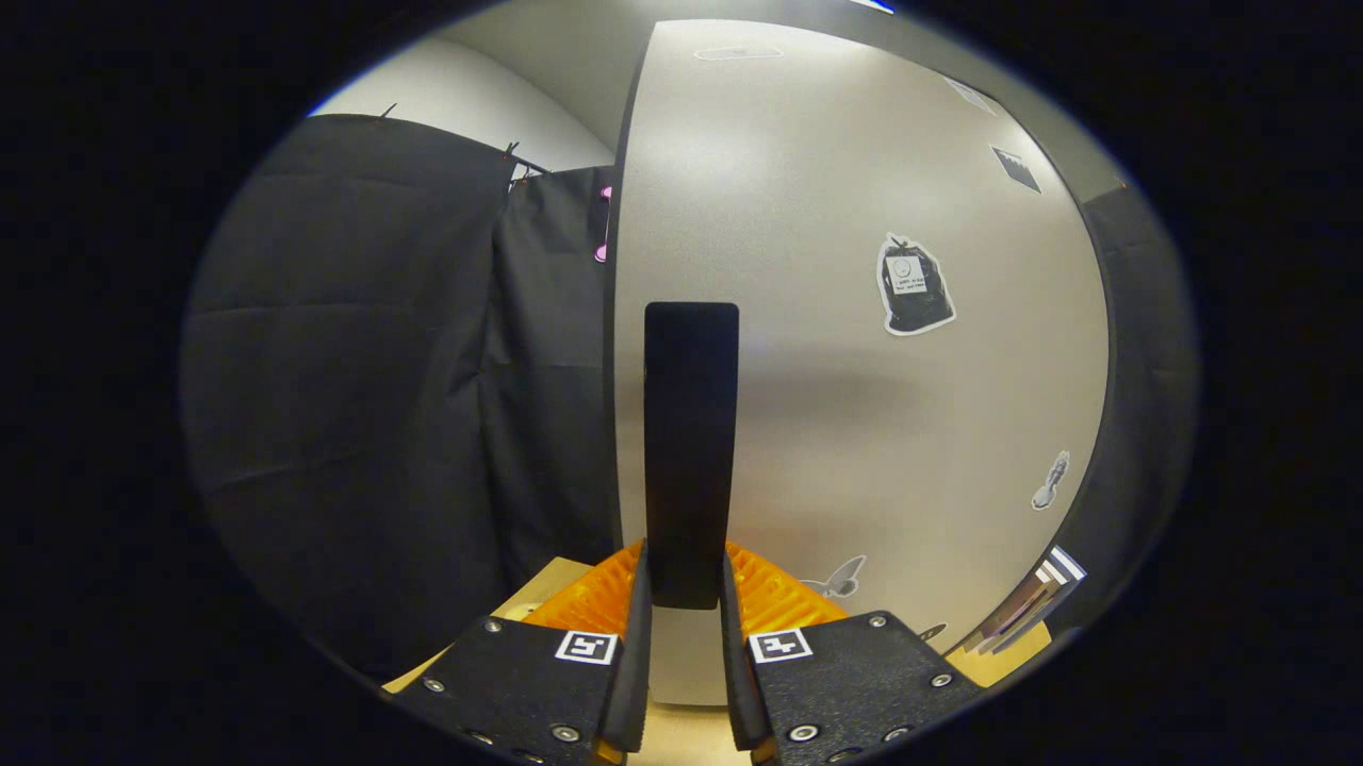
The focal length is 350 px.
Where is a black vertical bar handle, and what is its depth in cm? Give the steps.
Pixel: (688, 328)
Edge pixels: (644, 455), (732, 455)
Span in the image = 732 - 644 = 88 px
Physical span ≈ 2.8 cm
Depth = focal length × physical span / span in the image = 350 × 2.8 / 88 = 11.1 cm
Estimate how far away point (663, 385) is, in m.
0.10
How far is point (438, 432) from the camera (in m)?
0.88
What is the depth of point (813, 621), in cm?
7.3
